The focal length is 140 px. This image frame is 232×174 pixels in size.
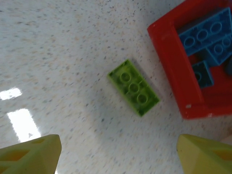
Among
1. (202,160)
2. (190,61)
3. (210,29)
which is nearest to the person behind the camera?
(202,160)

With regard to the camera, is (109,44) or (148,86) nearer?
(148,86)

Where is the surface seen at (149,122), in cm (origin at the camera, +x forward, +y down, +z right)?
(18.9, 4.5, 4.5)

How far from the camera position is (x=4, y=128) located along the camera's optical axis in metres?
0.16

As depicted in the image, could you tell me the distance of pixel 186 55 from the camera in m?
0.15

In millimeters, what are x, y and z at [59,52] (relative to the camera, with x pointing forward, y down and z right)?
(178, -45, -72)

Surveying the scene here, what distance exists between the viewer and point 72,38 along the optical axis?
0.18 metres

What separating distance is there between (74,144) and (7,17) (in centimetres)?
17.6

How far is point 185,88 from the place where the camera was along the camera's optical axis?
158mm

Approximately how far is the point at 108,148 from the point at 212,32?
0.19m

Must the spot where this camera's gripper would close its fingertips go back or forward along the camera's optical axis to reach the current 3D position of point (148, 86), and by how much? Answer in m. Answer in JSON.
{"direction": "forward", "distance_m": 0.075}

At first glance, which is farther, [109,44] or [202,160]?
[109,44]

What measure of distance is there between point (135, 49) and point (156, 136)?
0.12 metres

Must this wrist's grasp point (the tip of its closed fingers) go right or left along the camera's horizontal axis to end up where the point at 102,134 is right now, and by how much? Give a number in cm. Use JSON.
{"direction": "left", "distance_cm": 2.0}

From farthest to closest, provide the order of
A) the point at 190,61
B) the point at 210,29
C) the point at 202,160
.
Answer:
the point at 190,61, the point at 210,29, the point at 202,160

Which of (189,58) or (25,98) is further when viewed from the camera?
(189,58)

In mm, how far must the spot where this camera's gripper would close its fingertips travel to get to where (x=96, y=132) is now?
92

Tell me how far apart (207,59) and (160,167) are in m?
0.16

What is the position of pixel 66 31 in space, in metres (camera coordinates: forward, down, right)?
(0.181, -0.073, -0.064)

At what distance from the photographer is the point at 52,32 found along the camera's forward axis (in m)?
0.18

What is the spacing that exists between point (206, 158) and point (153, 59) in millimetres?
151

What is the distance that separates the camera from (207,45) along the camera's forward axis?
0.17 m

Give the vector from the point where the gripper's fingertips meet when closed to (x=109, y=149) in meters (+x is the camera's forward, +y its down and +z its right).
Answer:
(0.086, 0.043, -0.010)

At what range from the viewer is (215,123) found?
0.20m

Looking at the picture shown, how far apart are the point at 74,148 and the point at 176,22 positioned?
0.618 feet

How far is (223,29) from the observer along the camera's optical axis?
16.5cm

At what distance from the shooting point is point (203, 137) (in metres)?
0.20
